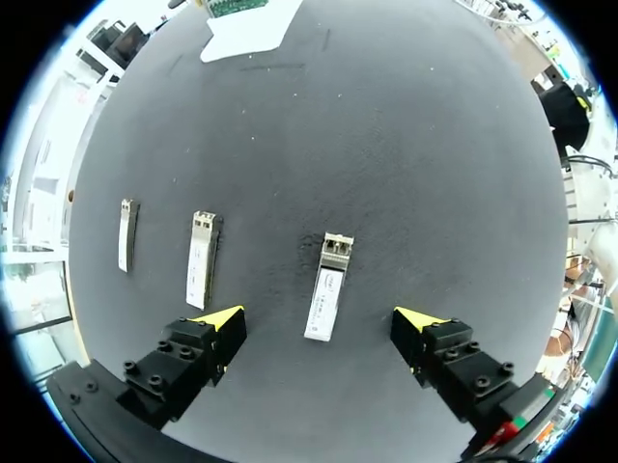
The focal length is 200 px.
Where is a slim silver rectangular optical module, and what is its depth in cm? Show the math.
Pixel: (335, 253)
Endpoints: (314, 284), (341, 290)
Size in pixels = sqrt((341 - 314)^2 + (290 - 284)^2) = 28 px
Physical size: about 1.4 cm
Depth = focal length * physical size / size in pixels = 200 * 1.4 / 28 = 10.0 cm
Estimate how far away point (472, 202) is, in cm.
10.5
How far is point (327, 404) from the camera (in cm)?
10.2
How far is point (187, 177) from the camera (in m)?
0.109
